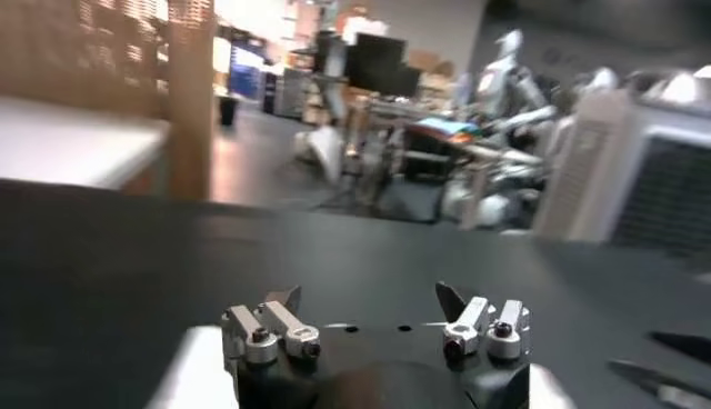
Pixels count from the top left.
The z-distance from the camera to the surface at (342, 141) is 4.0 m.
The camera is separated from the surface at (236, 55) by 5.9 m.
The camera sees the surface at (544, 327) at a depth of 0.5 m.
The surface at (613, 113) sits 1.3 m from the camera.
